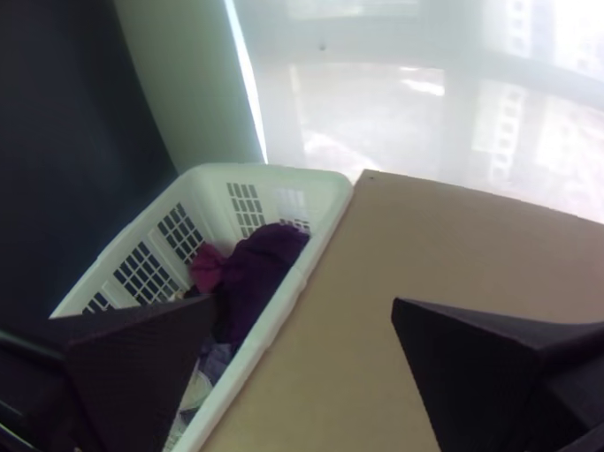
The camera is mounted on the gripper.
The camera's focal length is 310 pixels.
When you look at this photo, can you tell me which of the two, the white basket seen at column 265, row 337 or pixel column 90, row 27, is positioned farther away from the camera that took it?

pixel column 90, row 27

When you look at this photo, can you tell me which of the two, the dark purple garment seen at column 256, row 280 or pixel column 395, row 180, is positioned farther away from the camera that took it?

the dark purple garment seen at column 256, row 280

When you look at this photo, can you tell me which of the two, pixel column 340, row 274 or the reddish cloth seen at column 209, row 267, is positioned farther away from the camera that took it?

the reddish cloth seen at column 209, row 267

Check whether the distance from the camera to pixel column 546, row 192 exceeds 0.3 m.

yes

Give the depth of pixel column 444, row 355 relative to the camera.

7.2 cm

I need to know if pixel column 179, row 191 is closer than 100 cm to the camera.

yes

